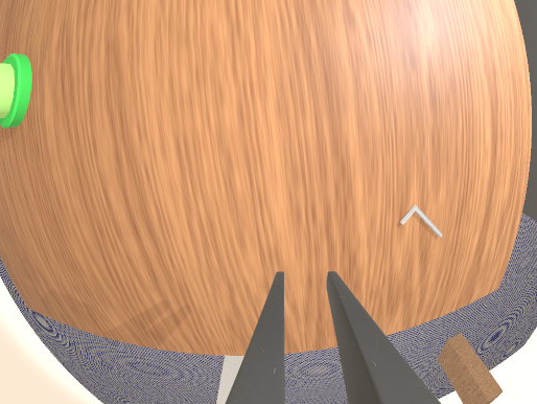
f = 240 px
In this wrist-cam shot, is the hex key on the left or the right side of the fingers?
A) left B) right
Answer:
B
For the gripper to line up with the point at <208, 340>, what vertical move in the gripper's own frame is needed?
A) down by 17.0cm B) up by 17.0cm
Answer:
A
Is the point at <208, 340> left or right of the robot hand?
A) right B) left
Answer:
B
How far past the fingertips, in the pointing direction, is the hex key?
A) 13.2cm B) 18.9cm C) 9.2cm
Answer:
C
